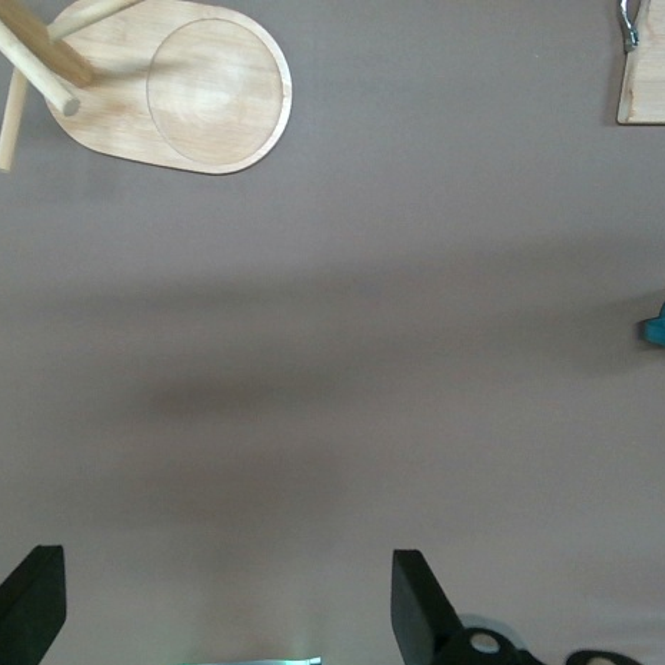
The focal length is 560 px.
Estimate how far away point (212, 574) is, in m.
0.644
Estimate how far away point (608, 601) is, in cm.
69.3
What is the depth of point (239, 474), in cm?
60.8
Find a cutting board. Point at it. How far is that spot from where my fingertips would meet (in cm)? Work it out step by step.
Where the fingertips would meet: at (231, 558), depth ~ 16.4 cm
Cutting board: at (190, 92), depth ~ 48.3 cm
Ahead = object depth - fingertip depth = 48.3 - 16.4 = 31.9 cm
Right of the fingertips ~ -5.6 cm
Down from the fingertips ~ -28.7 cm
Straight-line distance = sqrt(ahead**2 + right**2 + down**2) = sqrt(31.9**2 + (-5.6)**2 + (-28.7)**2) = 43.3 cm
